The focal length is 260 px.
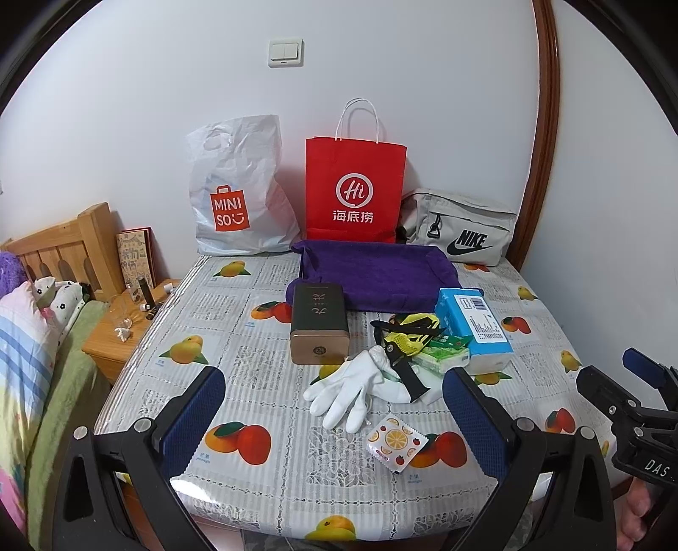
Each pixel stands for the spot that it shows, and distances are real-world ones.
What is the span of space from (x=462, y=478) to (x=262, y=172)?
0.613 meters

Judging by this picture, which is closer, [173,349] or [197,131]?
[173,349]

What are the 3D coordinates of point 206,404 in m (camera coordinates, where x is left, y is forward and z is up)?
(0.050, 0.087, -0.043)

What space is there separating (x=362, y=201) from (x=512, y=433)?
58.5 centimetres

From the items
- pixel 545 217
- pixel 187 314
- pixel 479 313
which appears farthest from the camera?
pixel 545 217

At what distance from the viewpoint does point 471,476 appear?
230 mm

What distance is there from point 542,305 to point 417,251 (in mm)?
377

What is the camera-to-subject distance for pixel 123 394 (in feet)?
0.906

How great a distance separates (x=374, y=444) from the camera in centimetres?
27.4

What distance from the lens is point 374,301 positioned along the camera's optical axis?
0.456 metres

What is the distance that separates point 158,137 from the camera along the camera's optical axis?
1.770 ft

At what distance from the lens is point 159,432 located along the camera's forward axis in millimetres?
59

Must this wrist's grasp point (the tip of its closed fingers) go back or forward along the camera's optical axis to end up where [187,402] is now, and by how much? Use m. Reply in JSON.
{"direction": "back", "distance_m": 0.055}

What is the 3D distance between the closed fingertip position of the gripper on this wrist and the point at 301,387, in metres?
0.232

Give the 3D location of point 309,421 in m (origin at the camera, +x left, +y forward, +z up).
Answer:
(0.032, 0.298, -0.159)

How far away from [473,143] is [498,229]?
0.267 meters

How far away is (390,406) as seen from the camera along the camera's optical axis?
0.320 metres

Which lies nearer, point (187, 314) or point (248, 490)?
point (248, 490)

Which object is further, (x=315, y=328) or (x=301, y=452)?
(x=315, y=328)

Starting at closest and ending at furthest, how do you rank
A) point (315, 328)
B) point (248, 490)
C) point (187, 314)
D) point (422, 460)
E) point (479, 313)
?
1. point (248, 490)
2. point (422, 460)
3. point (315, 328)
4. point (479, 313)
5. point (187, 314)

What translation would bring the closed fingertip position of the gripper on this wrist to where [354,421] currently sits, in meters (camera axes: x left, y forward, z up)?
(-0.025, 0.160, -0.120)

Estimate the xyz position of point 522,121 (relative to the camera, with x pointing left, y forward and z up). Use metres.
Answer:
(-0.594, 0.521, 0.550)

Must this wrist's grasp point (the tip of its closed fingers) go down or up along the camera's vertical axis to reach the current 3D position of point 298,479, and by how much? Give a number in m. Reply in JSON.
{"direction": "down", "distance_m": 0.172}

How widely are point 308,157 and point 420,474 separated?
0.614 metres

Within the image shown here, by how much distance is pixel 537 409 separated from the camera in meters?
0.295

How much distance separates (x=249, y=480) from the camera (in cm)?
22.7

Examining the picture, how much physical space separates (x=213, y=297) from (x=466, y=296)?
478 mm
